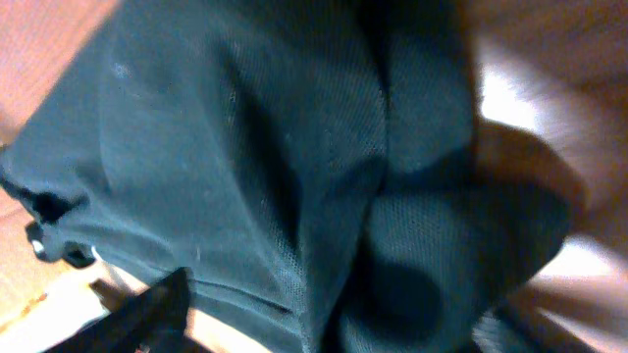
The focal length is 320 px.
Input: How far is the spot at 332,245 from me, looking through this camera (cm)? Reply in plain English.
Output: The z-distance from the camera to the spot at 332,245 is 8.5 cm.
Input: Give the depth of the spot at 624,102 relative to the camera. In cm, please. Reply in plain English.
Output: Along the camera's viewing axis, the spot at 624,102 is 5.1 cm out.
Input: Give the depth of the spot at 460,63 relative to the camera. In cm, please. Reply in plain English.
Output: The spot at 460,63 lies at roughly 6.2 cm from the camera.
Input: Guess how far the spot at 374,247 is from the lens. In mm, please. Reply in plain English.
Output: Looking through the camera, the spot at 374,247 is about 81 mm away.
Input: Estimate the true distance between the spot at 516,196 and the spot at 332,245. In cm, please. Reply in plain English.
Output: The direct distance between the spot at 516,196 and the spot at 332,245 works out to 4.5 cm.
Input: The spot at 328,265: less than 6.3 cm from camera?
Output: no
